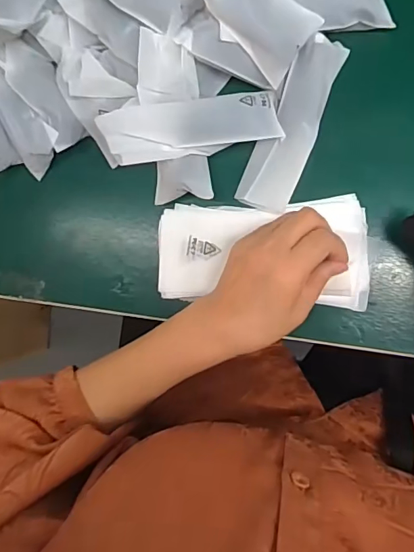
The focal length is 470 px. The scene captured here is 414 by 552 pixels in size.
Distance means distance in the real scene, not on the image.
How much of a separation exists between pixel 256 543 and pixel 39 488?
0.454 ft

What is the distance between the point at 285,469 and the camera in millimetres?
276

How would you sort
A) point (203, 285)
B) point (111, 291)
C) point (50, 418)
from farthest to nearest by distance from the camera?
point (111, 291) > point (203, 285) > point (50, 418)

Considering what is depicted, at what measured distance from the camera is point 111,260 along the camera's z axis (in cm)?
44.8

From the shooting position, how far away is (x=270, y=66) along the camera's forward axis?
1.210ft

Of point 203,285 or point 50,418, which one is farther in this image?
point 203,285

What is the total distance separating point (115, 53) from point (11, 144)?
0.136 meters

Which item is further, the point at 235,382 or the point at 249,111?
the point at 235,382

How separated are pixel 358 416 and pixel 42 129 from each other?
1.269 feet

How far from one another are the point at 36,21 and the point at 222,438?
1.201ft

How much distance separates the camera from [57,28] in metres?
0.404

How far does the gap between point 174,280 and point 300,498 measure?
0.679ft

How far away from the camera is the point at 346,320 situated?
0.399 metres

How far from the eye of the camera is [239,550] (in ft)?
0.779

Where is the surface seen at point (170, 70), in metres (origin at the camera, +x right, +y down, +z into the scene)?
(-0.030, -0.173, 0.384)

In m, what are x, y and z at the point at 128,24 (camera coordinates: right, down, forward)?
(-0.064, -0.206, 0.375)

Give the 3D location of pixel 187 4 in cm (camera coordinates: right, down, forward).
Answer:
(-1.5, -21.3, 35.7)

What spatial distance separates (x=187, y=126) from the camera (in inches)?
15.19

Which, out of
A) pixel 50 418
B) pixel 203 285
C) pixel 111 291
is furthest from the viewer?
pixel 111 291

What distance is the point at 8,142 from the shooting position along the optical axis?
0.441 meters

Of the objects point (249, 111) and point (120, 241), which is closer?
point (249, 111)

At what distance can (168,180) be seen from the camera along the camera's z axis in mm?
405

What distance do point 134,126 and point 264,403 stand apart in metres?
0.265
